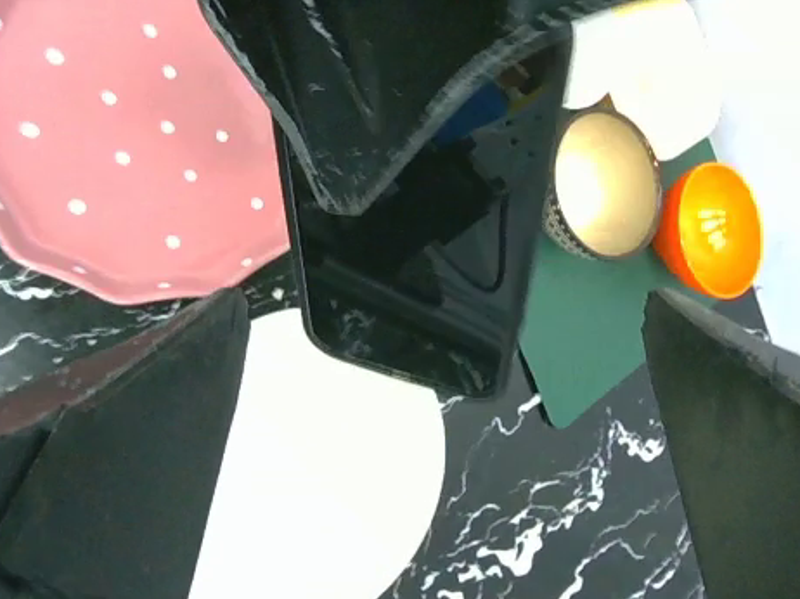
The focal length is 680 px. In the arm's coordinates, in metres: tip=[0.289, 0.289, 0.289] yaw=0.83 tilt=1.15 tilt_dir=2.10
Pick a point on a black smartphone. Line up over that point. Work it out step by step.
Black smartphone: at (412, 283)
Going straight down, the gripper lands at: (306, 314)
Gap right in the image ≈ 0.022 m
Gap up in the image ≈ 0.009 m
Image right, in the arm's axes = (cos(yaw), sin(yaw)) = (cos(0.83), sin(0.83)) = (0.675, 0.738)
Image up, in the arm's axes = (-sin(yaw), cos(yaw)) = (-0.738, 0.675)
Move = gap right × image right + gap up × image up = 0.022 × (0.675, 0.738) + 0.009 × (-0.738, 0.675) = (0.008, 0.022) m
Goal = tip + move = (0.289, 0.289) + (0.008, 0.022) = (0.297, 0.311) m
Distance to move = √(0.008² + 0.022²) = 0.023 m
Lined up before moving (within 0.02 m)? 0.023 ≥ 0.02, so no
